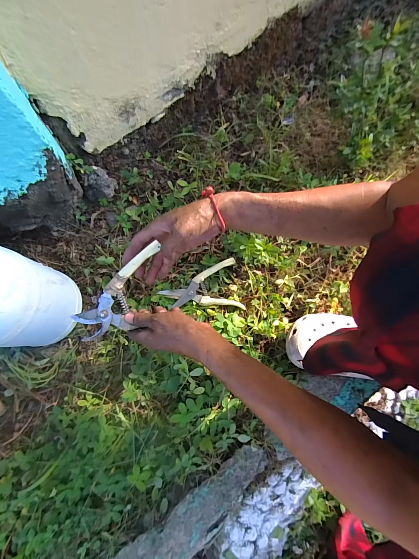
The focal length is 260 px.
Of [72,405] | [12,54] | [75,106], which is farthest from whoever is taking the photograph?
[72,405]

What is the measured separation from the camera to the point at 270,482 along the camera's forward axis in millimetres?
481

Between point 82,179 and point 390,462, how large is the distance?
617 mm

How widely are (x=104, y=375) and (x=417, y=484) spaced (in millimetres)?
482

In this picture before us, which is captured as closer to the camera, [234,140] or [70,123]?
[70,123]

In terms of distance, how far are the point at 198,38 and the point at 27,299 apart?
52.1cm

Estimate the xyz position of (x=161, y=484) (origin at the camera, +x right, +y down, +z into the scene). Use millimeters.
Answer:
(-83, 350, 430)

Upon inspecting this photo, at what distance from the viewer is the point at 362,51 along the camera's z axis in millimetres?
446

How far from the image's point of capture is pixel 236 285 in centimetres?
57.0

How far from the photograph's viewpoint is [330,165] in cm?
65.3

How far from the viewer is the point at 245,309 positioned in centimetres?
55.1

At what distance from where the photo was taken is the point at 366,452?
23.1cm

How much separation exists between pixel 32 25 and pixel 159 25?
0.188m

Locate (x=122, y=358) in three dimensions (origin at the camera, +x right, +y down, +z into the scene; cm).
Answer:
(-17.3, 15.7, 50.6)

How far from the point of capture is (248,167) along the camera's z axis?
648 millimetres

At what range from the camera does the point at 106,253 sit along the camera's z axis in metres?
0.559

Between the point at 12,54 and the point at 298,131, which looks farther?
the point at 298,131

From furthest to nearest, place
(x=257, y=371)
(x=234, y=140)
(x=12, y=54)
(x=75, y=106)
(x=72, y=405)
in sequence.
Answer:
(x=234, y=140) → (x=72, y=405) → (x=75, y=106) → (x=12, y=54) → (x=257, y=371)

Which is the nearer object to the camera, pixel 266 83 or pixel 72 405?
pixel 72 405

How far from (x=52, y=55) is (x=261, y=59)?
46.7 cm

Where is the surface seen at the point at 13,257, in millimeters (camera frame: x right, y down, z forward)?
(-284, -31, 375)

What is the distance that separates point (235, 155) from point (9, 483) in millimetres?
802

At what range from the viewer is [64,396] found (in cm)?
48.5
